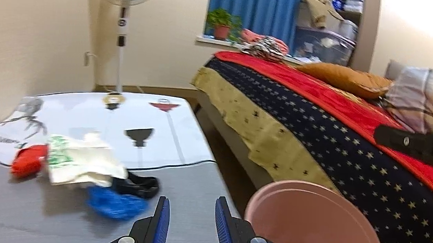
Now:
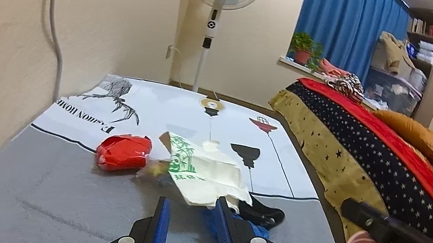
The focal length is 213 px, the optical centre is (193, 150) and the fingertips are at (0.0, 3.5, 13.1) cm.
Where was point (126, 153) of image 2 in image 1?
[26, 160]
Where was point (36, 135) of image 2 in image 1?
out of view
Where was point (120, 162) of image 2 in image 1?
[23, 168]
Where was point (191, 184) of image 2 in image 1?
[62, 170]
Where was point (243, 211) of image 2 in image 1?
[117, 186]
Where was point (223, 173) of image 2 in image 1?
[96, 156]
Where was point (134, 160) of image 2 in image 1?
[33, 164]
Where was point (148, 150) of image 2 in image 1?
[45, 153]
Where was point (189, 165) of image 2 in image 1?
[66, 156]
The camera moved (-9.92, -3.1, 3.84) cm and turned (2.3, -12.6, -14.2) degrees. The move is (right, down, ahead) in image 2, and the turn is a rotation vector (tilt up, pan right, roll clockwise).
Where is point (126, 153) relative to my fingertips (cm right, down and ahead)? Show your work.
Match in image 1: (26, 160)
Lens distortion: too large to triangulate
Depth by eye ~ 24.3 cm
Right of the camera ~ -7.9 cm
Down from the camera ~ 0.4 cm
Offset = (right, down, depth) - fingertips = (-7.9, 0.4, 24.3) - (0.0, 3.5, 13.1) = (-7.9, -3.1, 11.2) cm
If I closed now, would that point be between the fingertips? no
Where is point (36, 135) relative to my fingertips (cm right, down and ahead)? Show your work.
Match in image 1: out of view, so can't triangulate
Depth by eye ~ 24.8 cm
Right of the camera ~ -22.9 cm
Down from the camera ~ -2.2 cm
Offset = (right, down, depth) - fingertips = (-22.9, -2.2, 24.8) - (0.0, 3.5, 13.1) = (-22.9, -5.7, 11.7) cm
If I closed now, would that point be between the fingertips? no
